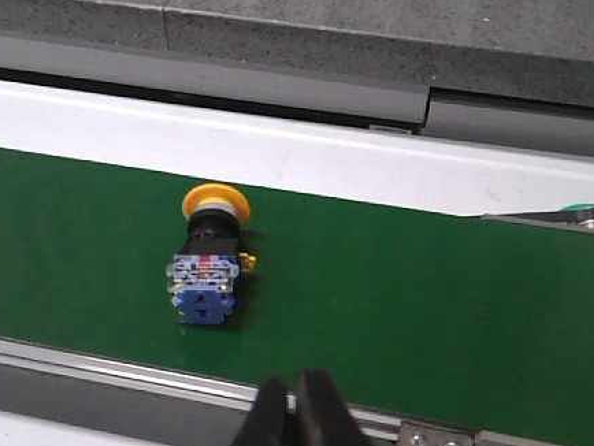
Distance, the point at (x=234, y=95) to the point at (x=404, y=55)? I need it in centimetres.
16.0
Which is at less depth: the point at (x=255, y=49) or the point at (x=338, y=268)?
point at (x=338, y=268)
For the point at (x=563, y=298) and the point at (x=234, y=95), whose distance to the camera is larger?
point at (x=234, y=95)
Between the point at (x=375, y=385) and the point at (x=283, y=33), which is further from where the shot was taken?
point at (x=283, y=33)
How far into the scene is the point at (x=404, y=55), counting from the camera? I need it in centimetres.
53.5
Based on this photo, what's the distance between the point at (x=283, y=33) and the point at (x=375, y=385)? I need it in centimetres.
32.2
